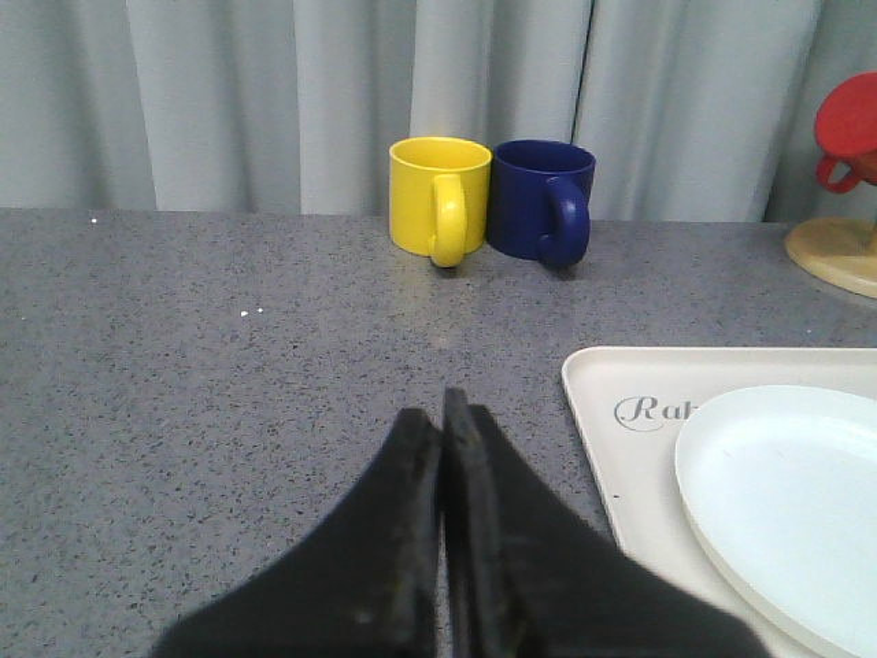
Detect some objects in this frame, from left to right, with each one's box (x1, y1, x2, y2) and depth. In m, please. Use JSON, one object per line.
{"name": "yellow mug", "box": [389, 137, 492, 267], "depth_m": 0.540}
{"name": "dark blue mug", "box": [486, 140, 596, 267], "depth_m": 0.553}
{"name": "beige tray", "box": [562, 347, 877, 658], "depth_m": 0.417}
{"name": "white plate", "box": [676, 385, 877, 658], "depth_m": 0.366}
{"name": "wooden mug holder", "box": [785, 217, 877, 299], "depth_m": 0.606}

